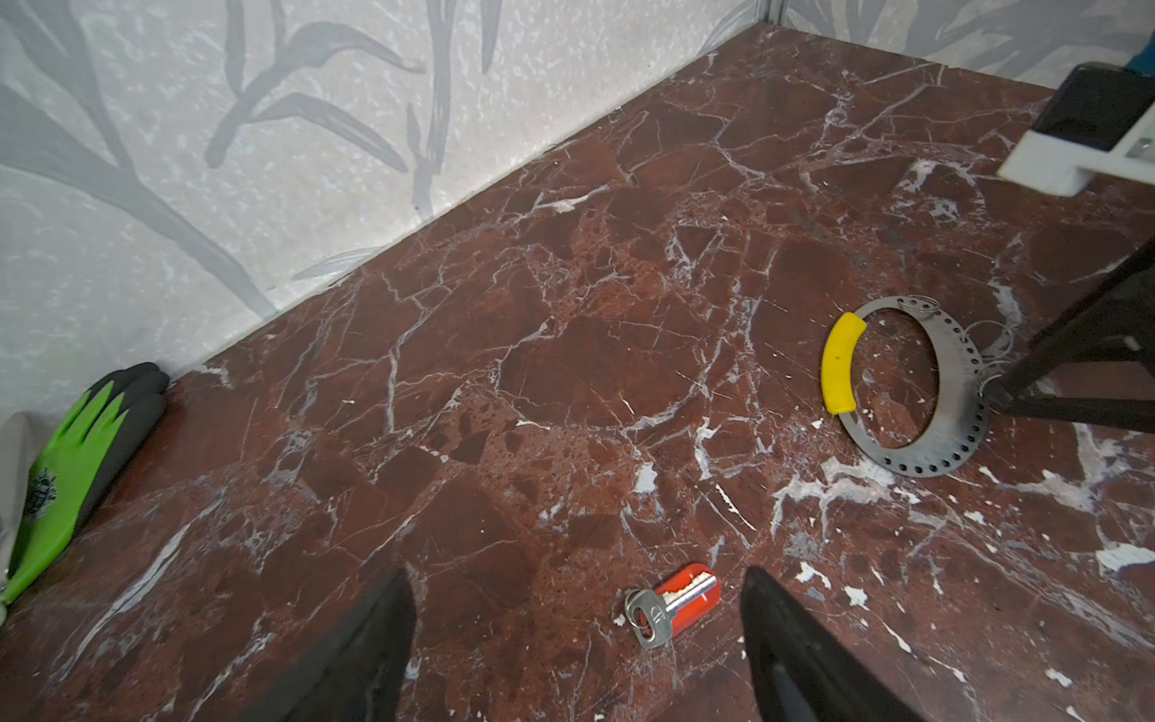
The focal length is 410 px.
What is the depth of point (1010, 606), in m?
0.203
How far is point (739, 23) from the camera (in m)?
0.606
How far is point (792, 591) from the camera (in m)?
0.222
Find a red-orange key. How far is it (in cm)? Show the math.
Location: (663, 610)
Endpoints: (632, 625), (718, 582)
Span in the image = sqrt((718 - 632)^2 + (625 - 582)^2) = 96 px
Real span ≈ 5.3 cm
Depth = focal length * real span / span in the image = 410 * 5.3 / 96 = 22.6 cm
